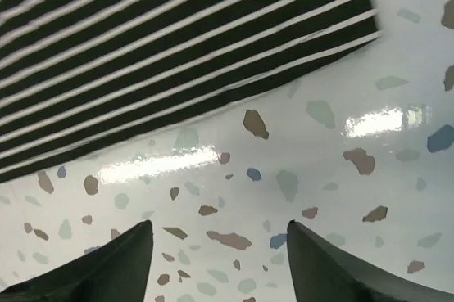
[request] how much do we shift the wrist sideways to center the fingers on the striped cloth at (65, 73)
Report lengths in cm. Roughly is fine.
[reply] 10 left
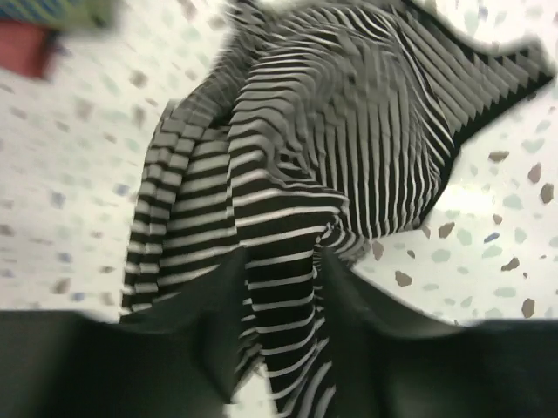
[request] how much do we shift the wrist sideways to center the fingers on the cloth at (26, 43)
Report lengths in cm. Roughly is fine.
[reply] 30 left
